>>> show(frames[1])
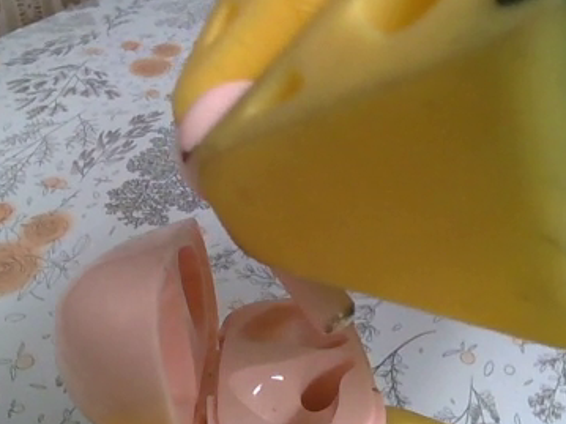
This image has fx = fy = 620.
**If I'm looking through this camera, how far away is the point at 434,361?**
Maybe 33.5 cm.

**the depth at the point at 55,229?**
It's about 40.6 cm away.

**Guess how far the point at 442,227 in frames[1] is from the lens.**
Its depth is about 5.0 cm.

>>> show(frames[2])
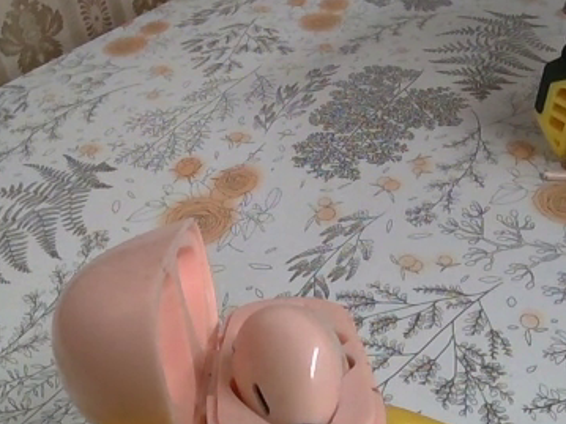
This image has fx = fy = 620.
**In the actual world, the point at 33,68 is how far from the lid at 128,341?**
~56.9 cm

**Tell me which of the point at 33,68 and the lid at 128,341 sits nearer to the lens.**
The lid at 128,341, by the look of it.

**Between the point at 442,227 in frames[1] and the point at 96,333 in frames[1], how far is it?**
They're about 3.6 cm apart.

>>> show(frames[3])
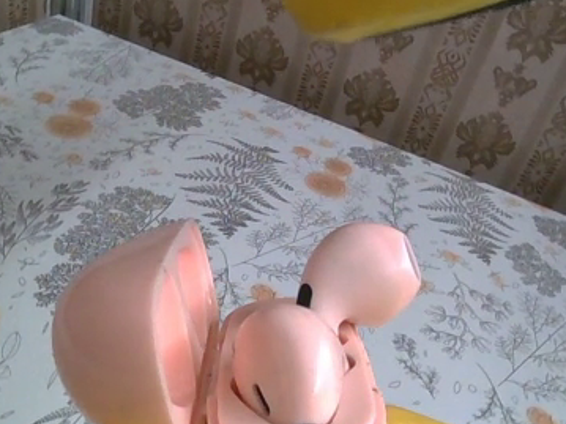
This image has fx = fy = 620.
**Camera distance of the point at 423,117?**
Around 71.3 cm.

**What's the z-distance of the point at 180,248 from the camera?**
The camera is 8.0 cm from the point at 180,248.

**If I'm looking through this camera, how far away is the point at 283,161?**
59.5 cm or so.

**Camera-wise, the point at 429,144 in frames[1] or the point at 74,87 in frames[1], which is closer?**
The point at 429,144 in frames[1] sits closer.

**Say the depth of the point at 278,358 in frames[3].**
Around 6.6 cm.

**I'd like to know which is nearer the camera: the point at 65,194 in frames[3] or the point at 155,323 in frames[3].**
I'd say the point at 155,323 in frames[3].

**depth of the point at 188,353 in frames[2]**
Roughly 7.2 cm from the viewpoint.

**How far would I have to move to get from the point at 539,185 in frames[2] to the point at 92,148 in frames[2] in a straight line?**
It comes to 30.6 cm.

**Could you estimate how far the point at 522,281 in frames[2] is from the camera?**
That's 31.7 cm.

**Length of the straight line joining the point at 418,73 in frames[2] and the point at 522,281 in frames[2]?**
I'd say 22.6 cm.

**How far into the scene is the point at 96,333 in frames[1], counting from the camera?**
Looks like 6.3 cm.

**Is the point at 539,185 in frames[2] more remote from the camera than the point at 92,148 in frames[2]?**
no

